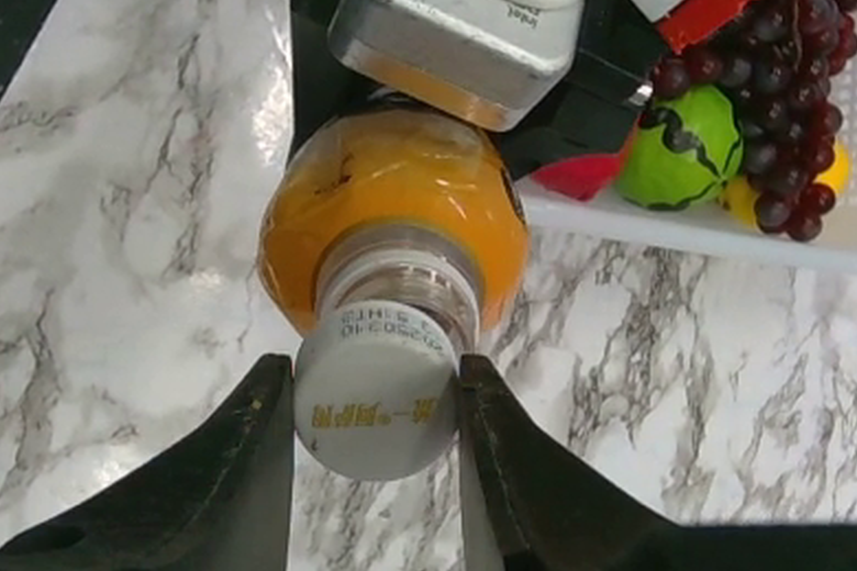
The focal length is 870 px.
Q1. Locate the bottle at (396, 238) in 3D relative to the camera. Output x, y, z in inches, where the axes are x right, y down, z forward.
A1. (-0.1, -0.2, 6.4)

